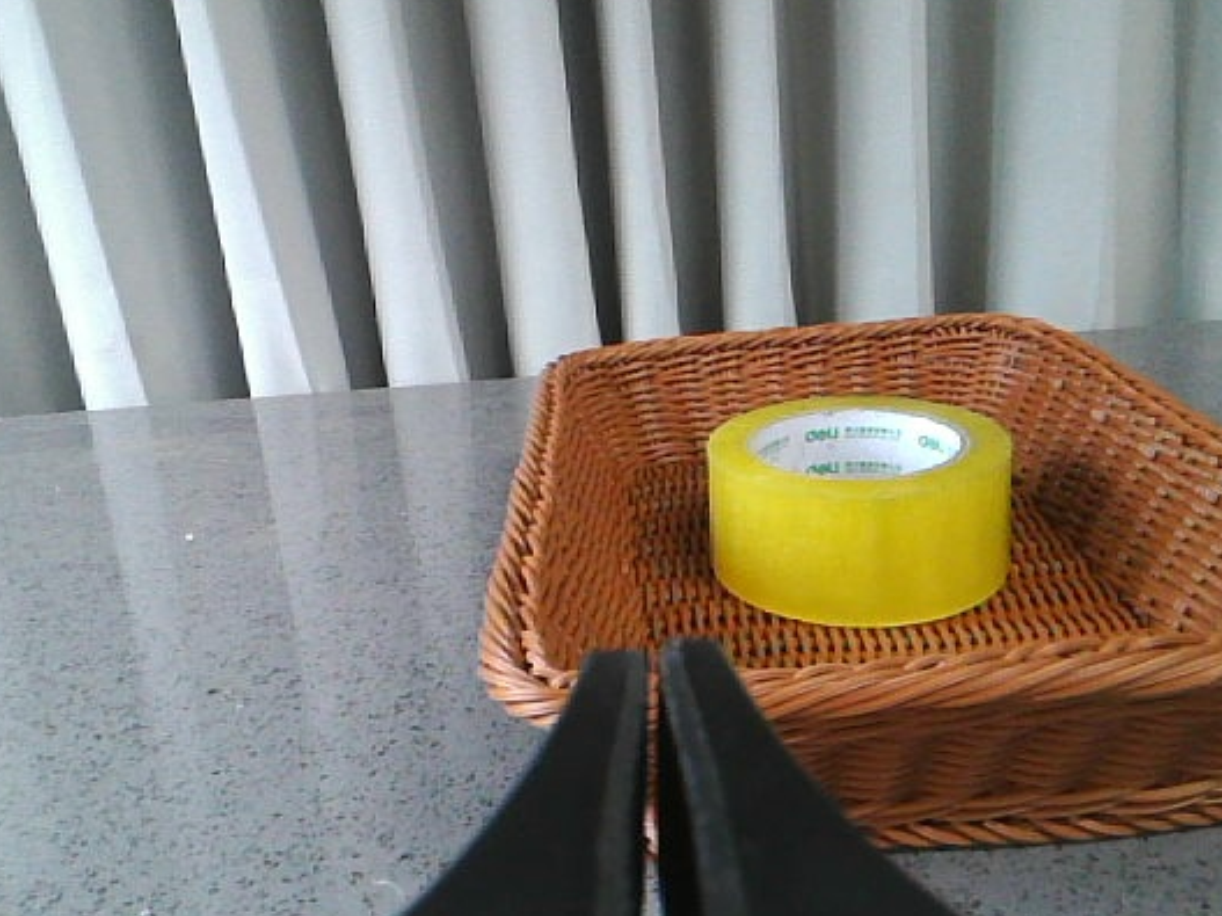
The tape @ column 861, row 509 is roughly eleven centimetres across.
The 3D distance between the brown wicker basket @ column 1199, row 611 and the tape @ column 861, row 509 comes to eleven centimetres.
